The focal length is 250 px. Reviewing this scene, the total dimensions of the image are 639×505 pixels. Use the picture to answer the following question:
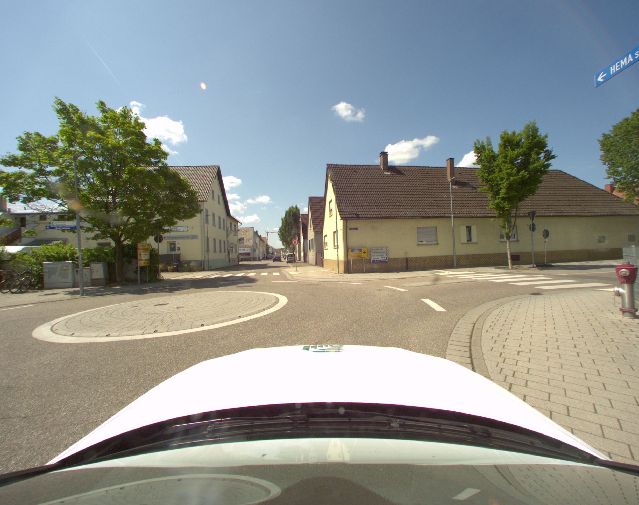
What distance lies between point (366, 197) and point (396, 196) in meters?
2.51

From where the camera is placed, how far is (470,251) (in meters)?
19.1

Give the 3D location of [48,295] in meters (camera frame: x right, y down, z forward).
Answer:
(-13.14, 2.03, 12.20)

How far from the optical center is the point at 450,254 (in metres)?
18.9

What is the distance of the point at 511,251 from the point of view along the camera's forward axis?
55.7 feet

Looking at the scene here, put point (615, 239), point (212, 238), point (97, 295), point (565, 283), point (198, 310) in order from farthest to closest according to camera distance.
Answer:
1. point (212, 238)
2. point (615, 239)
3. point (97, 295)
4. point (565, 283)
5. point (198, 310)

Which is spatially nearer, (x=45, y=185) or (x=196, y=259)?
(x=45, y=185)

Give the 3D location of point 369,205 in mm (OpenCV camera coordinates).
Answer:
(3677, -3391, 18420)

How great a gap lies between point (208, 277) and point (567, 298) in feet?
66.8

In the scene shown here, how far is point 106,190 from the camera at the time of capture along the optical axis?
15164mm

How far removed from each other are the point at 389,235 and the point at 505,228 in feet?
25.2

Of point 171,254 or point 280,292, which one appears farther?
point 171,254

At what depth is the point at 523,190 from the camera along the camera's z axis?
15708 mm

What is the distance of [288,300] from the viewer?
777 cm

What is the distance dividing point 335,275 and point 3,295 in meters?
17.4

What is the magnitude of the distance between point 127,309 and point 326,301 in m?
5.67

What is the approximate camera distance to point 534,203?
2096cm

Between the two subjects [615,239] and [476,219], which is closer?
[476,219]

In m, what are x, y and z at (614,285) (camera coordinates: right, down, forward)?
(5.75, 0.63, 4.90)

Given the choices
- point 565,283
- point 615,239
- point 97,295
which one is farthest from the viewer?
point 615,239

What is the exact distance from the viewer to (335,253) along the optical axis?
1999cm

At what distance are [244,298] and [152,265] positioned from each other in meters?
12.1

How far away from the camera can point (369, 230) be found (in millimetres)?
17572
